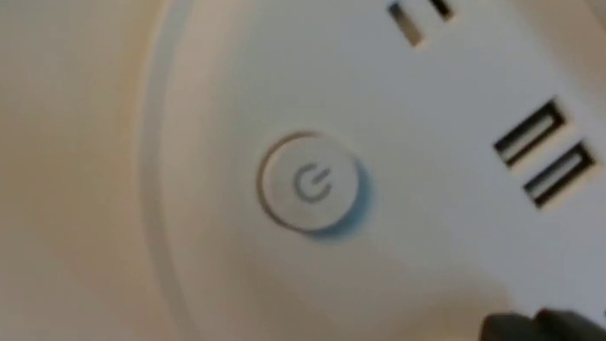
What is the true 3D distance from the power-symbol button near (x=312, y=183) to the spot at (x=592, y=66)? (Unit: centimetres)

4.9 centimeters

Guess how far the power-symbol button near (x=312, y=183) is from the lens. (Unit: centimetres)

12.0 centimeters

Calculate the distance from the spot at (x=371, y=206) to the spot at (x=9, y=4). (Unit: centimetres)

7.6 centimeters

